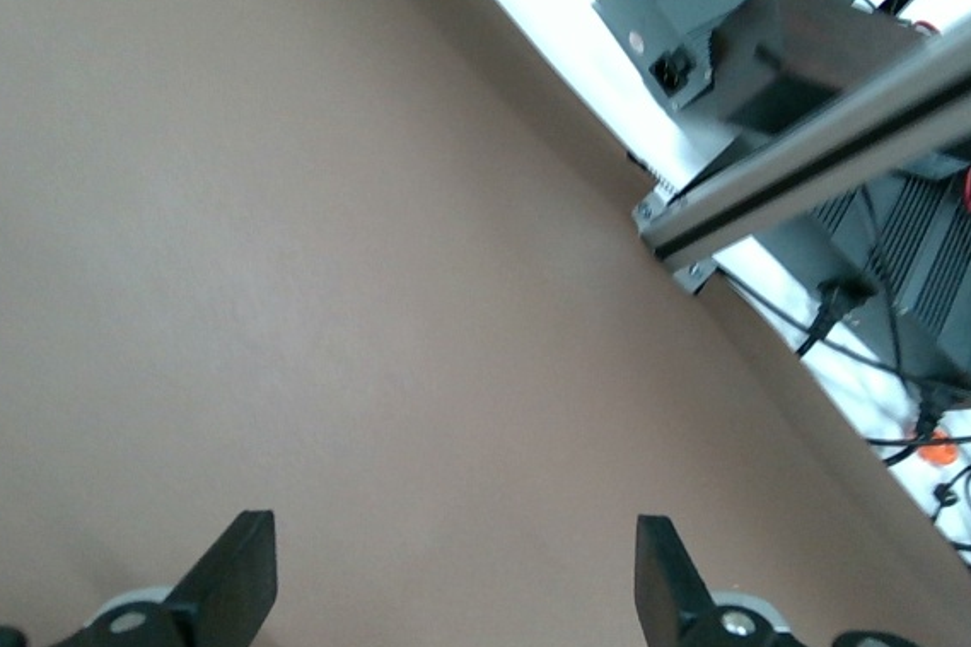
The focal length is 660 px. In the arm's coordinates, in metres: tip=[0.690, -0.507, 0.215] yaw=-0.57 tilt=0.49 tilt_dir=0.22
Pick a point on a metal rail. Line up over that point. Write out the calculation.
Metal rail: at (835, 137)
Where the gripper would land: (343, 490)
Error right in the picture ≈ 0.210 m
Error up in the picture ≈ 0.164 m
Picture right, in the arm's axes = (cos(yaw), sin(yaw)) = (cos(-0.57), sin(-0.57)) = (0.842, -0.540)
Picture up, in the arm's axes = (-sin(yaw), cos(yaw)) = (0.540, 0.842)
Move = error right * picture right + error up * picture up = 0.210 * (0.842, -0.540) + 0.164 * (0.540, 0.842) = (0.265, 0.025) m
Goal = tip + move = (0.690, -0.507) + (0.265, 0.025) = (0.955, -0.482) m
Distance to move = sqrt(0.265^2 + 0.025^2) = 0.266 m
Lined up before moving (within 0.02 m)? 0.266 >= 0.02, so no
